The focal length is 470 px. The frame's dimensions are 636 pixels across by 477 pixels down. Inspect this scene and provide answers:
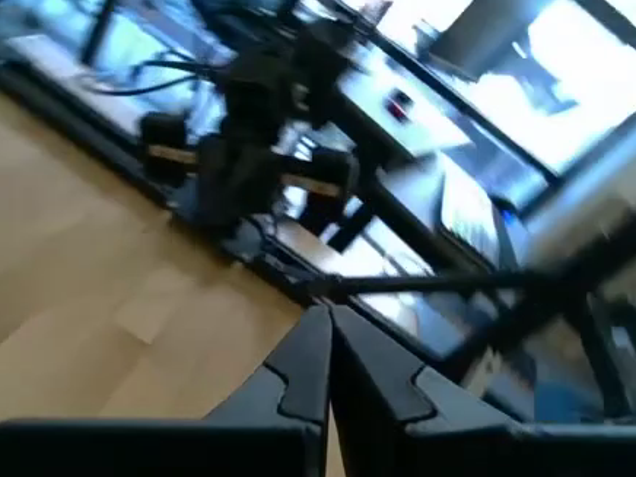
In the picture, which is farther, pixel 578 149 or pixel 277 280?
pixel 578 149

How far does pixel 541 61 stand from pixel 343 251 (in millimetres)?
3030

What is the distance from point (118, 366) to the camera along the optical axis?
1.301 feet

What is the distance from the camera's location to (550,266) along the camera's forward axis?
54.5cm

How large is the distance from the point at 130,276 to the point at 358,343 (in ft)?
1.449

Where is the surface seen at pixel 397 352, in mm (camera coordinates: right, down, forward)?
(13, 19, 80)

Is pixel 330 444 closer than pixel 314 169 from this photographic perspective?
No

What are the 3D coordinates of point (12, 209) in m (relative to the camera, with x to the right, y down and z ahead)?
(-0.303, -0.029, 0.443)

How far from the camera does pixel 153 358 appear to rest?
42.5cm

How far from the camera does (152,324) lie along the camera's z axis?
45.1 cm

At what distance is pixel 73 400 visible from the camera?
352 mm

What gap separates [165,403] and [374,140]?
2.174 feet

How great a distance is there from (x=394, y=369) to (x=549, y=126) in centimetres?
370.8

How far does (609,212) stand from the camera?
10.248ft

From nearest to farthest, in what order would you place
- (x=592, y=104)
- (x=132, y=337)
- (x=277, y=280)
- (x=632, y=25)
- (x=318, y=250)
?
(x=132, y=337), (x=277, y=280), (x=318, y=250), (x=632, y=25), (x=592, y=104)

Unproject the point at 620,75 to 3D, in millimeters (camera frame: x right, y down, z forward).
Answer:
(1903, -1033, 3128)

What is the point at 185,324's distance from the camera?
0.477 meters

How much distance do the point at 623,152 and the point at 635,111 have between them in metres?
0.303

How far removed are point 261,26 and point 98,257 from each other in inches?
28.00

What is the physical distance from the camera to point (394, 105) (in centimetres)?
105.4

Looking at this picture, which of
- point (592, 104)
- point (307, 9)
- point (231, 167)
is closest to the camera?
point (231, 167)

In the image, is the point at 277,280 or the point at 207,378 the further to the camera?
the point at 277,280

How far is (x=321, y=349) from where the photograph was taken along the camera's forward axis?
8.0cm
